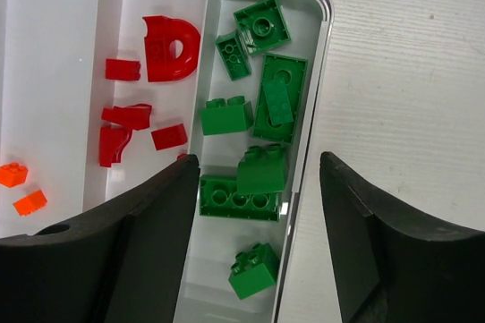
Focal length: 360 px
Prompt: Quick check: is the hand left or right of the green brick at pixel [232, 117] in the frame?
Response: right

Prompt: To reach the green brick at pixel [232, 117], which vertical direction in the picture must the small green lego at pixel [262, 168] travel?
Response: up

